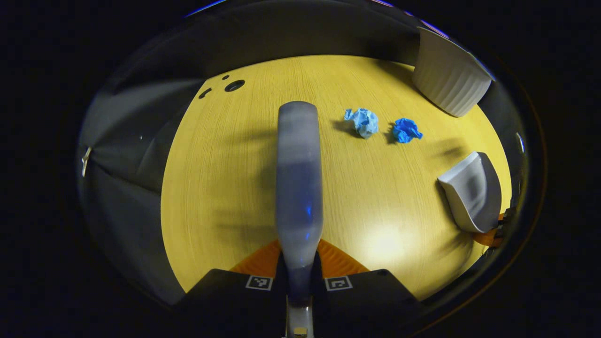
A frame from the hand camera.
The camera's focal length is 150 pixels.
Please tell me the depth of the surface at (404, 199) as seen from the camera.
Roughly 16.3 cm.
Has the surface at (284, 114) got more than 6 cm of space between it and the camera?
Yes.
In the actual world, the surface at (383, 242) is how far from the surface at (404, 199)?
Roughly 7.0 cm.
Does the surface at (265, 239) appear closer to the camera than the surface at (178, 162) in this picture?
Yes.
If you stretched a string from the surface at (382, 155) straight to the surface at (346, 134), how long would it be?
Roughly 6.1 cm.
